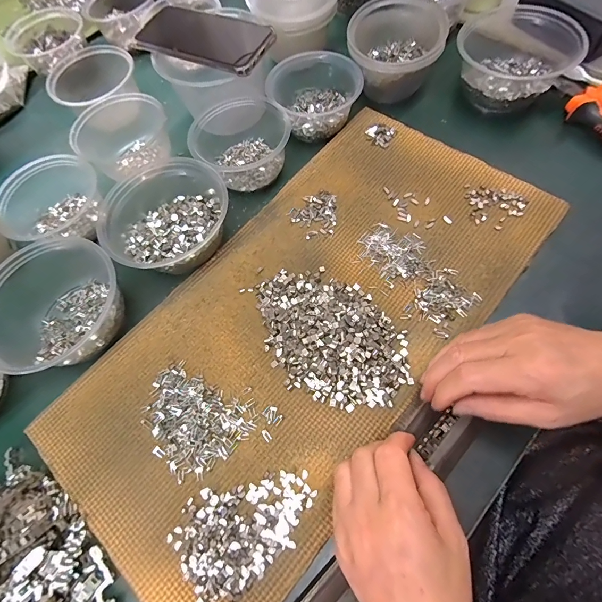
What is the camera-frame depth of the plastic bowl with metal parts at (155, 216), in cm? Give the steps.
Opposite edges: (98, 214), (227, 213)
True size parallel to the image plane ≈ 14.1 cm
Size in pixels = √((227 − 98)² + (214 − 213)²) = 129 px
Focal length ≈ 350 px
Depth = focal length × true size / size in pixels = 350 × 14.1 / 129 = 38.3 cm
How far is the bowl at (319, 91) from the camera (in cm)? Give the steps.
Opposite edges: (264, 89), (363, 89)
True size parallel to the image plane ≈ 12.5 cm
Size in pixels = 363 − 264 = 99 px
Depth = focal length × true size / size in pixels = 350 × 12.5 / 99 = 44.2 cm
